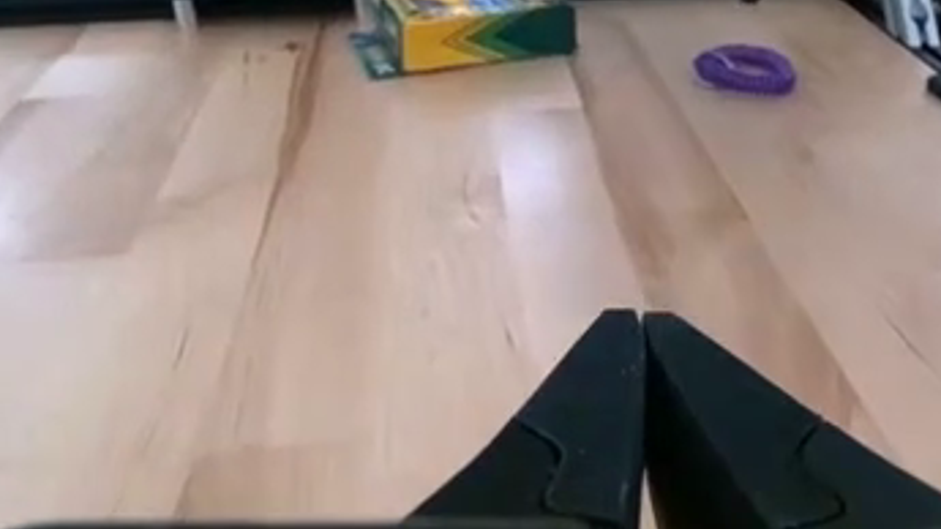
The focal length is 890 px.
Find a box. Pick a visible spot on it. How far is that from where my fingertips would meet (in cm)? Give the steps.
Where the fingertips would meet: at (645, 359), depth ≈ 11.0 cm
Box: at (481, 20), depth ≈ 46.6 cm
Forward = object depth - fingertip depth = 46.6 - 11.0 = 35.6 cm
Right of the fingertips ≈ -5.3 cm
Down from the fingertips ≈ -11.6 cm
Distance = sqrt(forward^2 + right^2 + down^2) = sqrt(35.6^2 + (-5.3)^2 + (-11.6)^2) = 37.8 cm
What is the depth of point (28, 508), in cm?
22.0
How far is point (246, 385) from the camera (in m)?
0.26
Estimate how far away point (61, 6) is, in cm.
53.5
